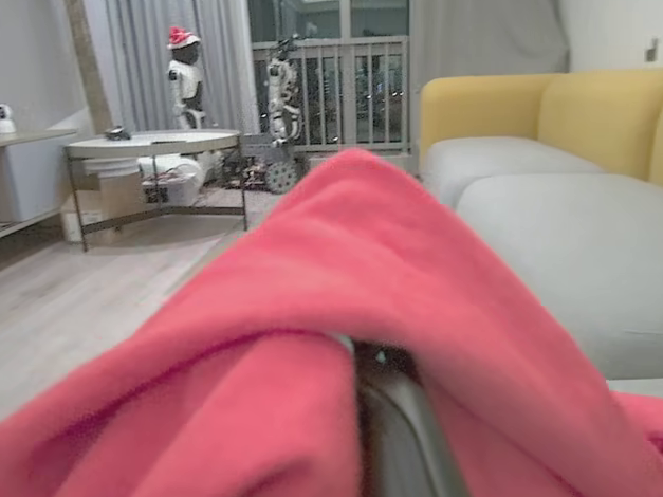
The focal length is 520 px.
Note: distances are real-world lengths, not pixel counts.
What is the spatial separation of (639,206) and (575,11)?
93.56 inches

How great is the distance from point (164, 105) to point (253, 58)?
29.72 inches

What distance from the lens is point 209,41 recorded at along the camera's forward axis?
3612mm

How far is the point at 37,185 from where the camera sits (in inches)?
87.27

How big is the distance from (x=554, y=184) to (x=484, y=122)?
4.687ft

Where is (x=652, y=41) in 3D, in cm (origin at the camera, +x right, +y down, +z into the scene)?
(138.9, -88.9, 219.3)

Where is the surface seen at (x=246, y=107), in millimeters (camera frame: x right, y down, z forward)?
(-600, -1008, 3739)

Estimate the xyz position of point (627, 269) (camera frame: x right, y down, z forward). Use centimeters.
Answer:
(47.6, 3.3, 84.6)

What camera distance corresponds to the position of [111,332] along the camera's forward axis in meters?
1.54

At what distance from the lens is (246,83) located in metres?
3.70

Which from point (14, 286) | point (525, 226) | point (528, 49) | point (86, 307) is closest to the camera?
point (525, 226)

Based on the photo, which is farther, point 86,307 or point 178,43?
point 178,43

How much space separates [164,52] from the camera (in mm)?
3488

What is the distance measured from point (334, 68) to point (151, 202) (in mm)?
1797

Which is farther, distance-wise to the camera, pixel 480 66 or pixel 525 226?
pixel 480 66

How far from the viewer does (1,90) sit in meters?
2.44

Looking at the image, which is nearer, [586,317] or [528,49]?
[586,317]

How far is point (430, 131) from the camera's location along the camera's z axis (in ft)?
9.48

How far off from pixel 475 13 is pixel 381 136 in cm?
107.0

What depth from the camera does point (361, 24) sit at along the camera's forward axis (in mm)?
3803

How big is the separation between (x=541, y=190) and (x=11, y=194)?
1.95 meters

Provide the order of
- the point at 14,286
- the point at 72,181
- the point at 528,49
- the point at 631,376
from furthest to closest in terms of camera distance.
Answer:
the point at 528,49 → the point at 72,181 → the point at 14,286 → the point at 631,376

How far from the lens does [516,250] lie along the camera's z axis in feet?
3.41
